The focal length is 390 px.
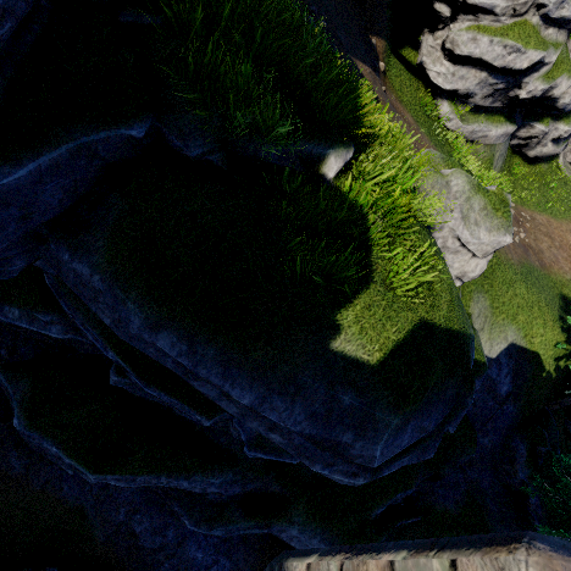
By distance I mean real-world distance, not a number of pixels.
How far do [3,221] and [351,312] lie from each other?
4.11m

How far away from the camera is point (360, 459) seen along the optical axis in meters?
5.06

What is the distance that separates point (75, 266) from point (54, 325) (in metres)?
4.16

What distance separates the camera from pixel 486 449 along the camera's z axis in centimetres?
1350

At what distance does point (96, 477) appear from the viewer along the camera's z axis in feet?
27.0

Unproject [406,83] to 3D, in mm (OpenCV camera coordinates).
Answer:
(4705, -7786, 14656)

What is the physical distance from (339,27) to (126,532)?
14.3 m

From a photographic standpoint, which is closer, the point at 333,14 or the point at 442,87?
the point at 333,14

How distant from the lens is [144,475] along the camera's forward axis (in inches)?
338

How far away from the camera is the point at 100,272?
16.0ft

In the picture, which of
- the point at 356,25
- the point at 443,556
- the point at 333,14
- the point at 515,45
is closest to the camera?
the point at 443,556

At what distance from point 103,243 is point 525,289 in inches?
552

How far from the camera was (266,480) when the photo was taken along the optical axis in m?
9.45

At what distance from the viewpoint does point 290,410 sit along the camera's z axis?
16.2ft

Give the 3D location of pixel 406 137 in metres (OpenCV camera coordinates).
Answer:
(2.22, -2.70, 6.96)

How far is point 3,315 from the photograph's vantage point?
8.54 meters

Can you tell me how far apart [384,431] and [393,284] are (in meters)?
2.09

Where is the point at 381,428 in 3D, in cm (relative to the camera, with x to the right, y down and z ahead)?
(121, 178, 488)

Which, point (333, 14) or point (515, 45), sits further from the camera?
point (515, 45)

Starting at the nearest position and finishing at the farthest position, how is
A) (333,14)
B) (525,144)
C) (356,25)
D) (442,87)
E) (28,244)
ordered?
(28,244) → (333,14) → (356,25) → (442,87) → (525,144)

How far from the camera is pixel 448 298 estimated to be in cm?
626

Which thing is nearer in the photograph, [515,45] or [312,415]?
[312,415]

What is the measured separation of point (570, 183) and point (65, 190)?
28058 millimetres
